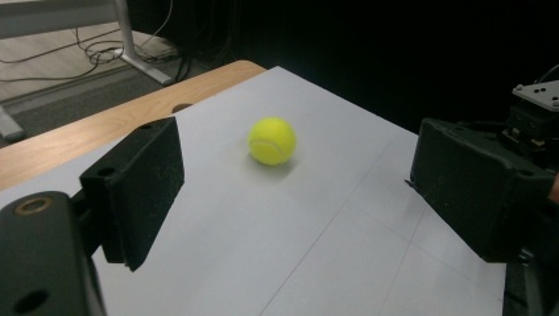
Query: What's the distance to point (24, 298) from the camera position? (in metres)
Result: Approx. 0.044 m.
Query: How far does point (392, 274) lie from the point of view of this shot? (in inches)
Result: Approx. 12.6 in.
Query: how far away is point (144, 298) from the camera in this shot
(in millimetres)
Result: Approx. 259 mm.
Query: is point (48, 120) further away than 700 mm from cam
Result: Yes.
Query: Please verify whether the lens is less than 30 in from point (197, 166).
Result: Yes.
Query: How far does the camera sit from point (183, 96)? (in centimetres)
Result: Approx. 54.6 cm.
